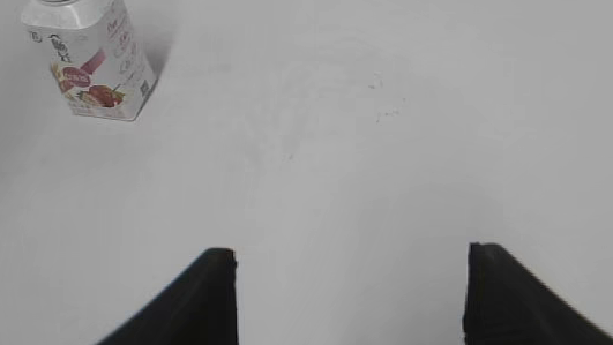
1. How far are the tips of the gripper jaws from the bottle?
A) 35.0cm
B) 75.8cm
A)
